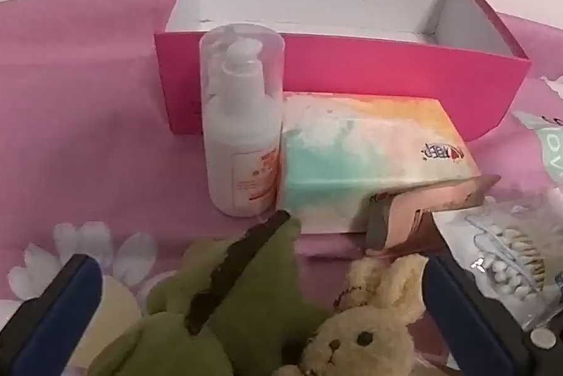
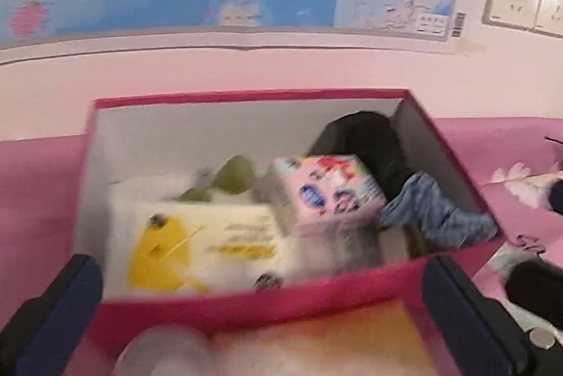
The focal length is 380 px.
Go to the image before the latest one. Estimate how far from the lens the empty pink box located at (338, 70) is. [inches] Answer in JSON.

{"value_in": 9.8}

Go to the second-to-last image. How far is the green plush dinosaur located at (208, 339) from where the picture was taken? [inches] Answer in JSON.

{"value_in": 5.4}

